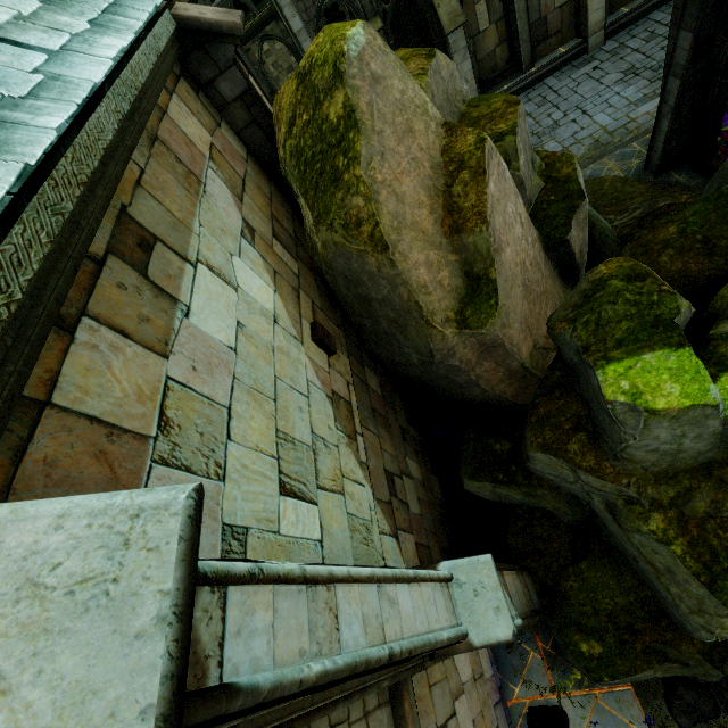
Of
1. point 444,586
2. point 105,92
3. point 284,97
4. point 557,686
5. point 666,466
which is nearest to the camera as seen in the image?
point 105,92

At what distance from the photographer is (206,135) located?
491 cm

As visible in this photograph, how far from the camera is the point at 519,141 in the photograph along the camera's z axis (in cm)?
553

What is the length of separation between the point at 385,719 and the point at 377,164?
5.65 meters

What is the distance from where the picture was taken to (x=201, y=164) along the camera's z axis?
4469 mm

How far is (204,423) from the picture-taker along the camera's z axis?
2809mm

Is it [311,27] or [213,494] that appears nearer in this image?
[213,494]

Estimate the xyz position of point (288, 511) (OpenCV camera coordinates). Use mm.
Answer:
(-679, 1323, 3270)

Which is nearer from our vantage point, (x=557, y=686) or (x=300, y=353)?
(x=300, y=353)

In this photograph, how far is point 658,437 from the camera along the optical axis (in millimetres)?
3859

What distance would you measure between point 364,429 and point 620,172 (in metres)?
14.7

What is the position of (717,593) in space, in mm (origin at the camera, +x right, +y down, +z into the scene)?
(3841, 2493, 3959)

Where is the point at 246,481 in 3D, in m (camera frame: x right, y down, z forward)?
(-0.96, 0.96, 2.96)

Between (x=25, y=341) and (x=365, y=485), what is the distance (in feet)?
12.9

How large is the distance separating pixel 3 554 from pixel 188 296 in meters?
2.61

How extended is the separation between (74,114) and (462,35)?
799 inches

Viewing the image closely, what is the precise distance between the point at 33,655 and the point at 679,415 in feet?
15.7

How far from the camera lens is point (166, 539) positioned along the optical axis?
1.04m

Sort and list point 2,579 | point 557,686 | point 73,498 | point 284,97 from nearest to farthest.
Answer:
point 2,579 → point 73,498 → point 284,97 → point 557,686

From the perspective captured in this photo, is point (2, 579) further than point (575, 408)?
No

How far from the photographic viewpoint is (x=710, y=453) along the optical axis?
398cm

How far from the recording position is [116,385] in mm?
2295

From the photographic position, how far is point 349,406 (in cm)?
551
